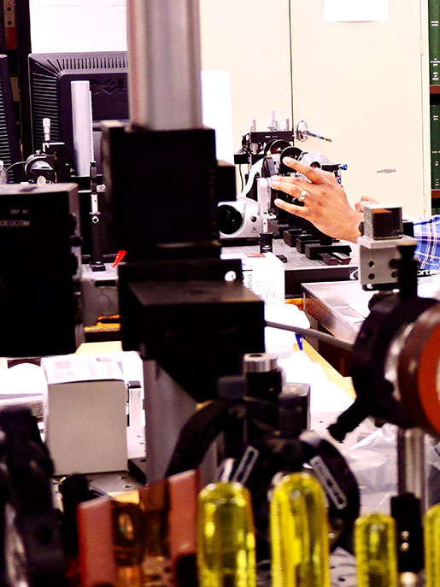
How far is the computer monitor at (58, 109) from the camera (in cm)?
576.6
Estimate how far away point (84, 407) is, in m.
2.457
